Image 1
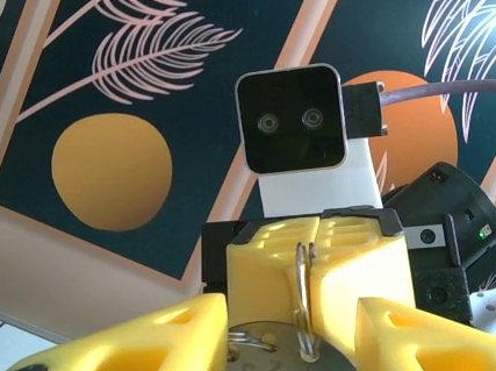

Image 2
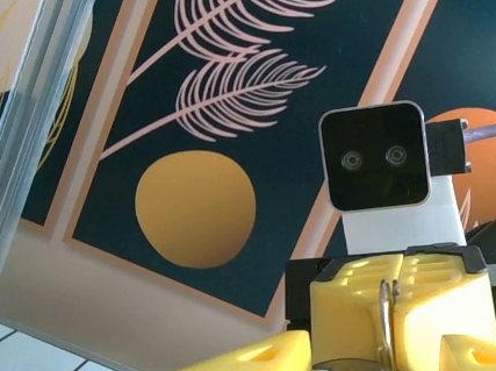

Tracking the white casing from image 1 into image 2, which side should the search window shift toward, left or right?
right

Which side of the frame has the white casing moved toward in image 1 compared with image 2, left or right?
left

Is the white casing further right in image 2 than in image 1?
yes

